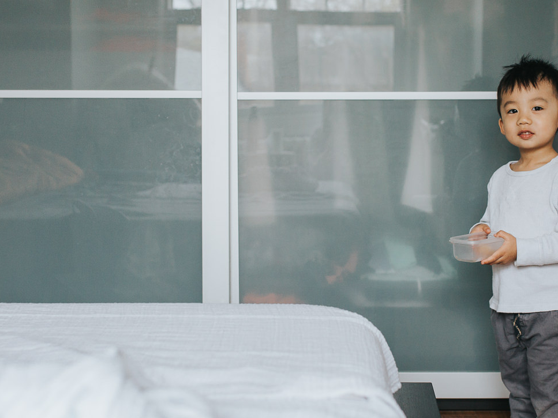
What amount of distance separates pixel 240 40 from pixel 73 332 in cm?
120

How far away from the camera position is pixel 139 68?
7.14ft

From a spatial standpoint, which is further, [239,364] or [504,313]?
[504,313]

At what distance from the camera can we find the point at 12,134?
221cm

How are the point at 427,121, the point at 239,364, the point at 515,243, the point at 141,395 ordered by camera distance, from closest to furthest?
1. the point at 141,395
2. the point at 239,364
3. the point at 515,243
4. the point at 427,121

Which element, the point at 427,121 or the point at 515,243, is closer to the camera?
the point at 515,243

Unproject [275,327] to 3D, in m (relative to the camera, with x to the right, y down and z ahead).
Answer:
(-0.01, 0.24, 1.33)

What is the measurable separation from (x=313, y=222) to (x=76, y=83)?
2.95ft

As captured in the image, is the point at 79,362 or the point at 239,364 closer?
the point at 79,362

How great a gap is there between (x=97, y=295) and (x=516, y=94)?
147 centimetres

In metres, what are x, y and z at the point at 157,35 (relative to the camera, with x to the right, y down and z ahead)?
(-0.39, -0.56, 2.17)

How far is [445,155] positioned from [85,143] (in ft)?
3.91

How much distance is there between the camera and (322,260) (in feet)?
7.29

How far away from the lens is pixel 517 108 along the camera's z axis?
172 centimetres

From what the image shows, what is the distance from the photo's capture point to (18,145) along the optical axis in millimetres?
2211

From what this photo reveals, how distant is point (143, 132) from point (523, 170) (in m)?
1.19

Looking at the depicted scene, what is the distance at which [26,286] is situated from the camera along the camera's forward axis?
224 cm

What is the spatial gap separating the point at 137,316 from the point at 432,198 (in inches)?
44.7

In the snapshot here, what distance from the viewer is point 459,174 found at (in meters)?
2.18

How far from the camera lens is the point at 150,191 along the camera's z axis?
7.26 ft

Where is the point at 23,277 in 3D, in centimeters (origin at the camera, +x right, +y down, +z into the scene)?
(-85, 23, 224)

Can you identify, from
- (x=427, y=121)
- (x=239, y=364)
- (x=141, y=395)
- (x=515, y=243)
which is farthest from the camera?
(x=427, y=121)

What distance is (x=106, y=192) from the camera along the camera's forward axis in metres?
2.21
